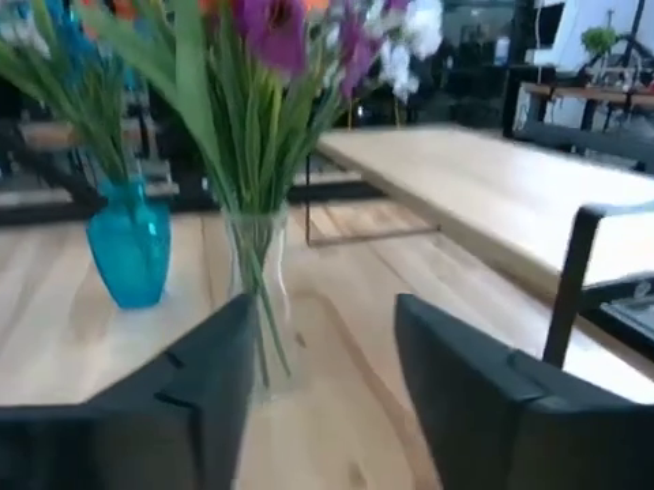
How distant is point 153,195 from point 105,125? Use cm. about 34.1 cm
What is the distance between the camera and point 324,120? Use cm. about 27.3 cm
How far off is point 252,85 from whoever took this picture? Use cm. about 24.4 cm
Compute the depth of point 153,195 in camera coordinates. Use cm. about 68.6 cm
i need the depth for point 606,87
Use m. about 3.026 m
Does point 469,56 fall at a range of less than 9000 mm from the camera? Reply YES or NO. YES
